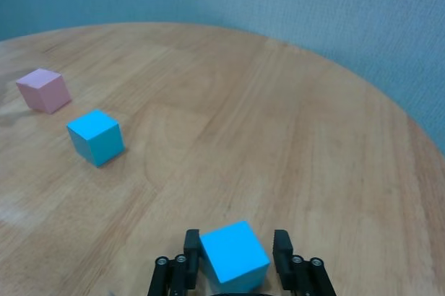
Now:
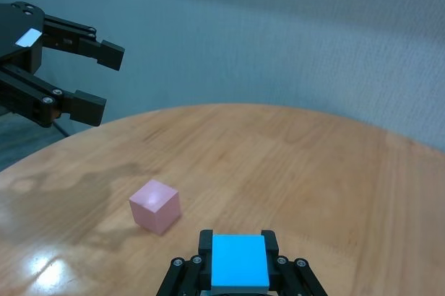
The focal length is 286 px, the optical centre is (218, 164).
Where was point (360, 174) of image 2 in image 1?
[234, 66]
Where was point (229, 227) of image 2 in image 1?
[112, 105]
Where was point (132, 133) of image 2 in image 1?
[32, 47]
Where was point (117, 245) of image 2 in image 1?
[10, 122]
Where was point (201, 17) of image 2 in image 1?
out of view
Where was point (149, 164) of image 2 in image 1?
[47, 68]
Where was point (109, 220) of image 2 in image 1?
[4, 107]
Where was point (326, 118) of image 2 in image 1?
[218, 30]
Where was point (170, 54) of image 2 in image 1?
out of view
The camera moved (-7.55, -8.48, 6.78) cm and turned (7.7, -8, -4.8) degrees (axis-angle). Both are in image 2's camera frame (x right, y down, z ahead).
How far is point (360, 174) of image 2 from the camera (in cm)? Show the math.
Same point in image 1: (234, 66)
Lens distortion: small
With the camera's turn undone = (234, 66) rotated by (-7.7, 8, 4.8) degrees = (280, 109)
Disparity in x = 280 − 360 = -80 px
Pixels from centre = 280 − 218 = 62 px
Depth = (focal length × move right − pixels from centre × move ahead) / disparity = (286 × (-7.55) − 62 × 6.78) / (-80) = (-2159.3 − 420.36) / (-80) = -2579.66 / (-80) = 32.2 cm
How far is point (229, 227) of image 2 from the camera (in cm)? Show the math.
Same point in image 1: (112, 105)
Lens distortion: small
With the camera's turn undone = (112, 105) rotated by (-7.7, 8, 4.8) degrees = (160, 139)
Disparity in y = 139 − 227 = -88 px
Pixels from centre = 139 − 164 = -25 px
Depth = (focal length × move down − pixels from centre × move ahead) / disparity = (286 × (-8.48) − (-25) × 6.78) / (-88) = (-2425.28 − (-169.5)) / (-88) = -2255.78 / (-88) = 25.6 cm
